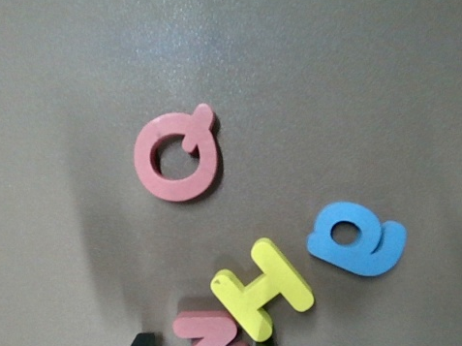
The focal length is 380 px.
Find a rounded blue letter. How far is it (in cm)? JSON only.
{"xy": [357, 239], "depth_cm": 14.2}
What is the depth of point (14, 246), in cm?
16.1
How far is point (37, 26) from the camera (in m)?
0.15
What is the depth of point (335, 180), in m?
0.14
